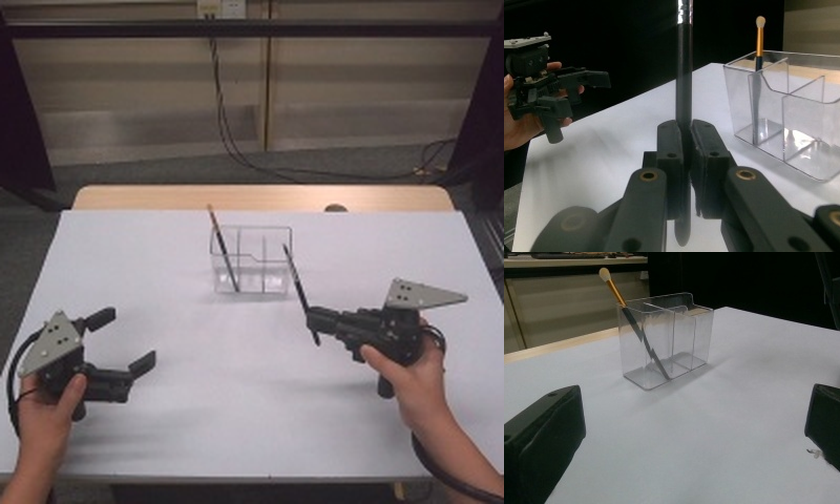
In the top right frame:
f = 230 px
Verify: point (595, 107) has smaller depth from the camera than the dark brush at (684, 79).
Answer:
No.
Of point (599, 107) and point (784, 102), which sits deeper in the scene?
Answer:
point (599, 107)
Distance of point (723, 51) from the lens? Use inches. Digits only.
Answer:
44.0
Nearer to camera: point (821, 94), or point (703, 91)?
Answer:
point (821, 94)
